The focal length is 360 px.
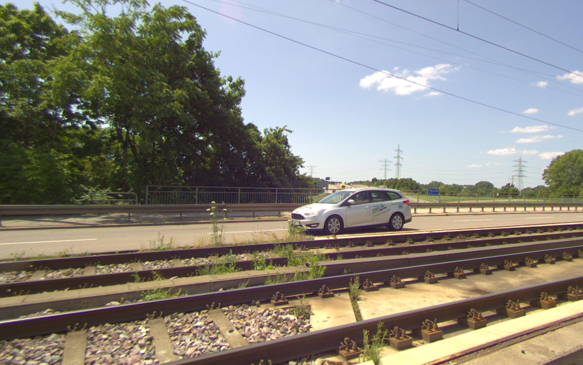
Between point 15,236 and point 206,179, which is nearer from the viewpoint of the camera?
point 15,236

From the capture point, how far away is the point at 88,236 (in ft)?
35.3

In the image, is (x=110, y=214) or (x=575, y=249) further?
(x=110, y=214)

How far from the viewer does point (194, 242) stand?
949cm

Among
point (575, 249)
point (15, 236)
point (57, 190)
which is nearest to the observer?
point (575, 249)

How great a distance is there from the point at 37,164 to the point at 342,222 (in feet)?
45.8

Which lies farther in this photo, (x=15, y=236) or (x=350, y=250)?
(x=15, y=236)

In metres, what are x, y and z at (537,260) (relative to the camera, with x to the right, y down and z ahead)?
(5.10, 1.55, 7.23)

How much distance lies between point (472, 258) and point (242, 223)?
984 cm

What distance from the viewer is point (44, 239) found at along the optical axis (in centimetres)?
1031

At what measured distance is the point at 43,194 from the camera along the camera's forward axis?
16597 mm

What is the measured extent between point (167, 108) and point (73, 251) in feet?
34.9

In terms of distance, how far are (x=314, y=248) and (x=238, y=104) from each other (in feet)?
58.5

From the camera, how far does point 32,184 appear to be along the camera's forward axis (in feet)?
53.3

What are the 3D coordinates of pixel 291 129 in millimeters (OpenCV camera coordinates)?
(-2, -3515, 24787)

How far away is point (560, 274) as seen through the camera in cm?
610

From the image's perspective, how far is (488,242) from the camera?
28.9ft

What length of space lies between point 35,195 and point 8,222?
284 cm

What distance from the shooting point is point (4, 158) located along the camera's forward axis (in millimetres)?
16065

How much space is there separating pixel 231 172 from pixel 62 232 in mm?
13157

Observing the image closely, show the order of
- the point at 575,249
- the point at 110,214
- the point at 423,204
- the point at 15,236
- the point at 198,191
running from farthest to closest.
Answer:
the point at 198,191, the point at 110,214, the point at 423,204, the point at 15,236, the point at 575,249

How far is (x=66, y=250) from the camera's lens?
27.4ft

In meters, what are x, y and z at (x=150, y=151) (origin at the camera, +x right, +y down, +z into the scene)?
(-6.65, -1.41, 17.38)
